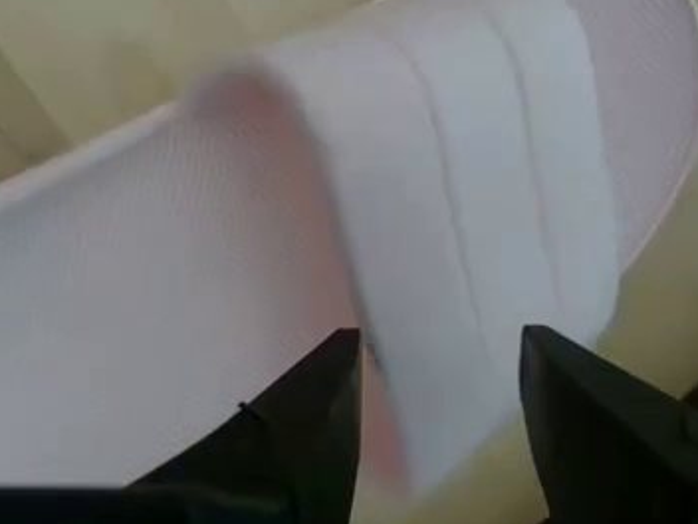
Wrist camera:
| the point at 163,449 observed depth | 16.7 centimeters |
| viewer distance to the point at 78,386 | 15.6 centimeters |
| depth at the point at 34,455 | 15.6 centimeters |
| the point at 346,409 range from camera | 8.3 centimeters |
